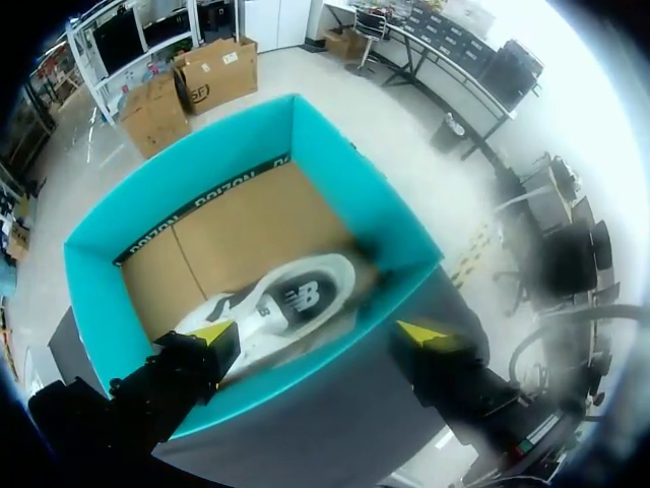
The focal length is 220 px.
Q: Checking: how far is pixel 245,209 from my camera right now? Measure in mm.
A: 342 mm
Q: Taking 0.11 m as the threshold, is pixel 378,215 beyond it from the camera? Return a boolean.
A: true
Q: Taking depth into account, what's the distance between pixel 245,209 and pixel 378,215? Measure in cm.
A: 21.5 cm
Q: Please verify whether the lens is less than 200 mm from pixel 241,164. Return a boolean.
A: false
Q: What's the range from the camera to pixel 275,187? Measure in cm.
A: 36.0 cm
